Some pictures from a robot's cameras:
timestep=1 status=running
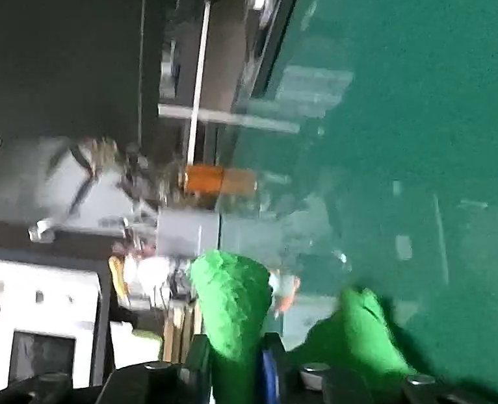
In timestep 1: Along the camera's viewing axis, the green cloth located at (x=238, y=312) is 5 inches out.
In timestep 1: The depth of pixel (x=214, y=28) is 82 inches.
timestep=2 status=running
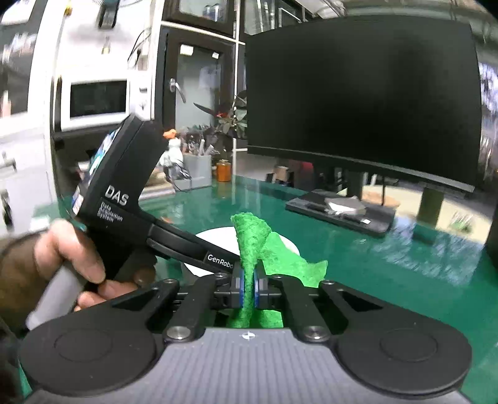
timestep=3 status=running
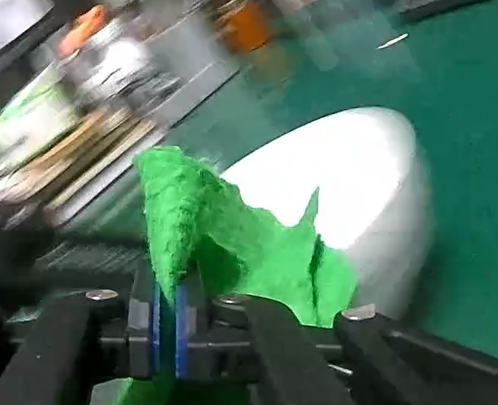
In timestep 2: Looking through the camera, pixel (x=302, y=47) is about 15 inches away.
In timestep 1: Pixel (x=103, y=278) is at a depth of 45 inches.
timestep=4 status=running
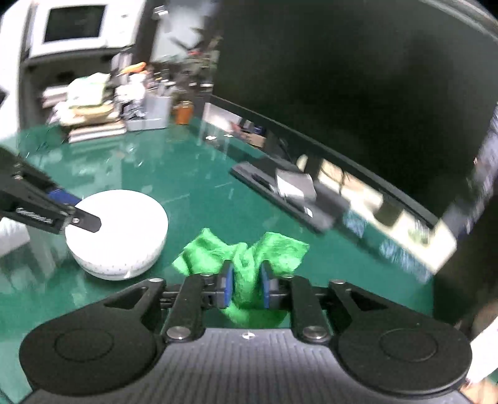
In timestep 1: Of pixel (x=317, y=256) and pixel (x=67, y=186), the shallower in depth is pixel (x=317, y=256).
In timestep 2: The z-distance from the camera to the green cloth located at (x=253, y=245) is 5 inches.
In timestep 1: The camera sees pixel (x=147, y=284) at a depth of 29 inches.
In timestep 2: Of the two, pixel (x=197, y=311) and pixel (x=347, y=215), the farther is pixel (x=347, y=215).
